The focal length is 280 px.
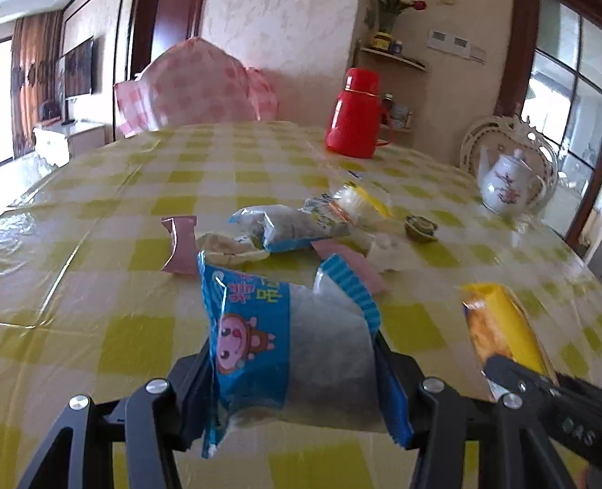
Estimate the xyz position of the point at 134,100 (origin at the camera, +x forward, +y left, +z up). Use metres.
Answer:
(0.931, 0.689, 0.616)

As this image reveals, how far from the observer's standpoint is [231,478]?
4.37 inches

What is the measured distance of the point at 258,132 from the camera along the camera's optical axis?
79.6 centimetres

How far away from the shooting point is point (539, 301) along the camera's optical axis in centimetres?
29.8

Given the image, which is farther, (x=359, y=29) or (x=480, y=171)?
(x=359, y=29)

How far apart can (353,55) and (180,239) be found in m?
1.265

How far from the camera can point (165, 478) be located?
3.8cm

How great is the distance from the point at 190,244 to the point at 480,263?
38.0 centimetres

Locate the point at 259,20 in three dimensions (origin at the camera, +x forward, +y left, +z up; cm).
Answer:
(116.7, 21.6, 121.0)

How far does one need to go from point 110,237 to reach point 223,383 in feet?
0.915

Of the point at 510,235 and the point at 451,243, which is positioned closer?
the point at 451,243

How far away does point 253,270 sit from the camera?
0.263 meters

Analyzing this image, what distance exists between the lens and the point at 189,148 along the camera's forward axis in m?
0.588

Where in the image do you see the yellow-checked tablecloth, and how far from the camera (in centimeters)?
(67, 252), 23.5 centimeters

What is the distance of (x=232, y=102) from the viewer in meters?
1.152

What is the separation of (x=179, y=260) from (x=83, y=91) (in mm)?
3762

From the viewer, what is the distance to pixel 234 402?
0.247ft

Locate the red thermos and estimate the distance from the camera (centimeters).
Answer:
(355,111), 64.5 centimeters

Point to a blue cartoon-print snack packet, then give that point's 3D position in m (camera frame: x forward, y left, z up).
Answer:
(279, 339), at (0.086, 0.007, -0.030)

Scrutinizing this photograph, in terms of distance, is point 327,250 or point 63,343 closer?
point 63,343
